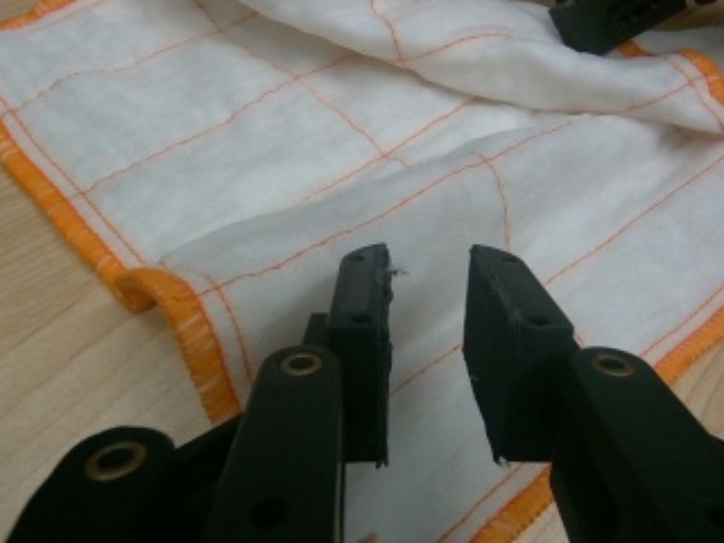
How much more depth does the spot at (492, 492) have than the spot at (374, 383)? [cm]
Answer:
It's 4.1 centimetres deeper.
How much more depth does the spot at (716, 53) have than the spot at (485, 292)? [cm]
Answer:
It's 10.3 centimetres deeper.
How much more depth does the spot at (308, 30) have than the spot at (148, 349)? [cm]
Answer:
It's 5.2 centimetres deeper.
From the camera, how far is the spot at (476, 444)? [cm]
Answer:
That's 12.4 centimetres.
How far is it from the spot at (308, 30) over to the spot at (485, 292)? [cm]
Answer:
It's about 14.1 centimetres.
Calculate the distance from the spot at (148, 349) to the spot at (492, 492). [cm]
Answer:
It's about 9.6 centimetres.
